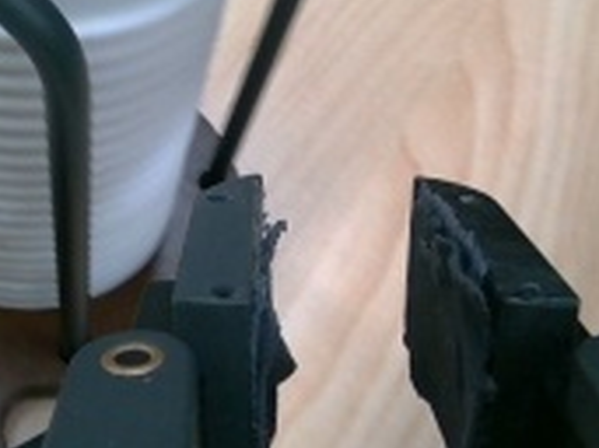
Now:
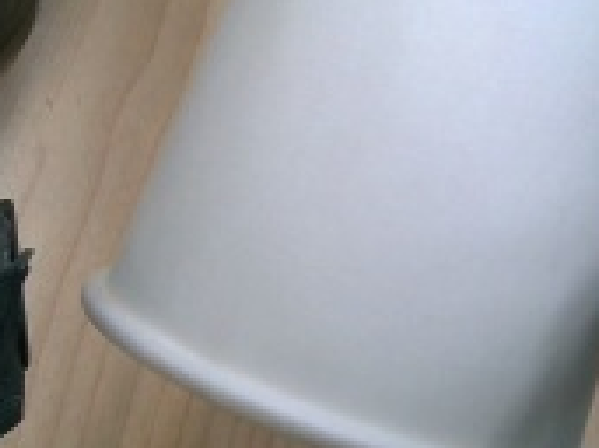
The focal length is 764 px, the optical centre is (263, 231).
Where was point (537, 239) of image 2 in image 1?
out of view
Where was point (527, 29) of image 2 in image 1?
out of view
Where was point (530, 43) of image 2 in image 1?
out of view
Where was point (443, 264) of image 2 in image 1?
out of view
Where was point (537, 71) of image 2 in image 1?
out of view
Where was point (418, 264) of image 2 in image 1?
out of view
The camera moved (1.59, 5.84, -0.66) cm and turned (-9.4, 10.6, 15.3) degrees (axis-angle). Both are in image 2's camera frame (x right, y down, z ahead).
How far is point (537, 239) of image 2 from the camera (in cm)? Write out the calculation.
Same point in image 1: out of view, so can't triangulate
Depth: about 7.3 cm
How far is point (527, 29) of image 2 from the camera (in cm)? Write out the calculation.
Same point in image 1: out of view, so can't triangulate
Depth: about 7.2 cm
